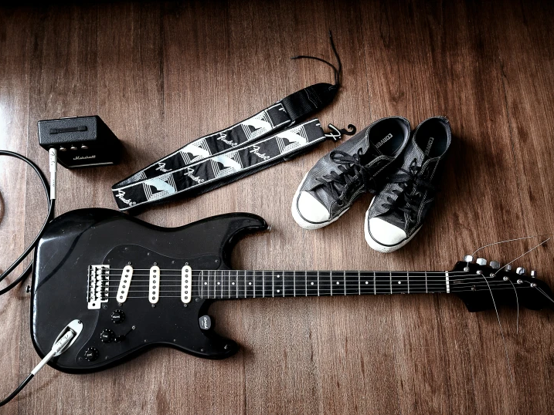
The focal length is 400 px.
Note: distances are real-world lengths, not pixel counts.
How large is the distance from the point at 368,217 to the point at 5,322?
1057 mm

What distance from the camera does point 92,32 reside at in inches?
49.4

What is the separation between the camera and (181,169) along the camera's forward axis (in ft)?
3.82

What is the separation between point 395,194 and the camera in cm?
112

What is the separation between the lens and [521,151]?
4.15 ft

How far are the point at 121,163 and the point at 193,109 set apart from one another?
0.89 feet

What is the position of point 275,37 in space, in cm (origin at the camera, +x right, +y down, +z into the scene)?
(0, -55, 128)

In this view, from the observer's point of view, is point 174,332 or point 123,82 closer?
point 174,332

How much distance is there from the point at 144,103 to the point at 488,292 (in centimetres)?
114

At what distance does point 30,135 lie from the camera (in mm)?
1200

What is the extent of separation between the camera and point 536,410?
3.74 feet

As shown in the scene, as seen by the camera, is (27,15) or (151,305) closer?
(151,305)

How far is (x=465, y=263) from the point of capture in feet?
3.56

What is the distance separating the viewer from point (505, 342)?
3.81ft

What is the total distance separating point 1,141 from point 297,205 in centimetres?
91

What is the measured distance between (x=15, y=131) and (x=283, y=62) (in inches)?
33.4

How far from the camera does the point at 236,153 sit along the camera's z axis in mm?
1188

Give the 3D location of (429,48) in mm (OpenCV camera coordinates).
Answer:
(501, -522, 1308)

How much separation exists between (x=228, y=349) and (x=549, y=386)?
937 mm

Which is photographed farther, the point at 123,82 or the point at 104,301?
the point at 123,82

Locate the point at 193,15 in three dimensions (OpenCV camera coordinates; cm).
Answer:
(-27, -62, 127)
